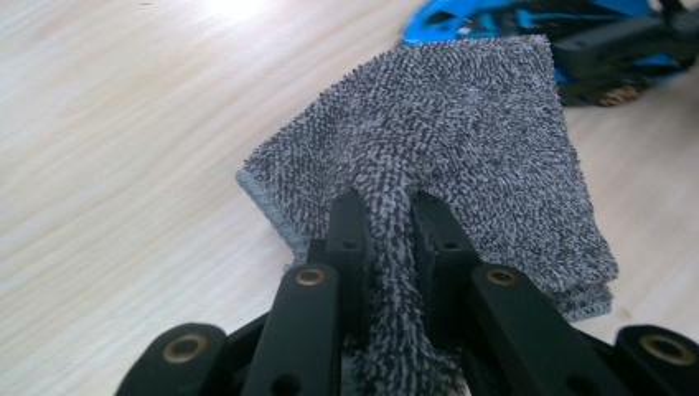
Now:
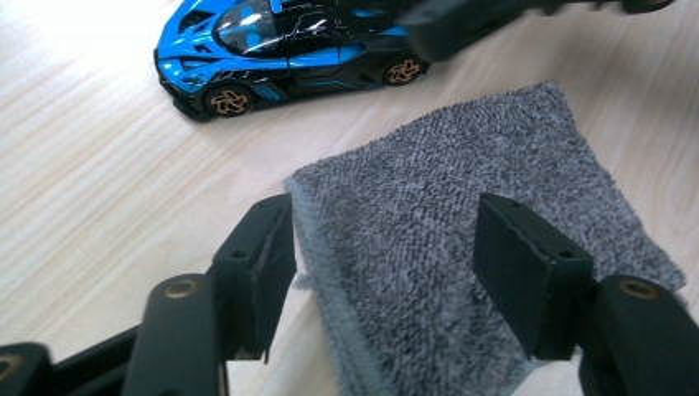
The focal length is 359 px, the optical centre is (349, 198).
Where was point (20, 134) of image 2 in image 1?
[285, 96]
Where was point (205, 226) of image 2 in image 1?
hidden
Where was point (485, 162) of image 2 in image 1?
moved
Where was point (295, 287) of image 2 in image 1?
hidden
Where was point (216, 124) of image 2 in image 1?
hidden
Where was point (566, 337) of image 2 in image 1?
on the gripper
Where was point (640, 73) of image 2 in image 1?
out of view
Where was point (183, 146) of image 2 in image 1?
hidden
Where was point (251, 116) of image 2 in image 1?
hidden
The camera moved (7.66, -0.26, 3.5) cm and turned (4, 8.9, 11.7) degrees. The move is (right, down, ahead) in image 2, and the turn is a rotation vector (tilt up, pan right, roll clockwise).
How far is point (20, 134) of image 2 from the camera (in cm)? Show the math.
In image 1: (285, 96)
Lens distortion: small
Corrected for the turn = (285, 96) rotated by (-4, -8.9, -11.7) degrees = (209, 140)
Parallax in x = 209 − 20 = 189 px
Pixels from centre = 209 − 349 = -140 px
Depth = (focal length × move right − pixels from centre × move ahead) ÷ parallax = (359 × 7.66 − (-140) × 3.5) ÷ 189 = (2749.94 − (-490)) ÷ 189 = 3239.94 ÷ 189 = 17.1 cm
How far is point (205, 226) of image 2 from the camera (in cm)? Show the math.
In image 1: hidden, so can't triangulate
Estimated depth ≈ 15.8 cm
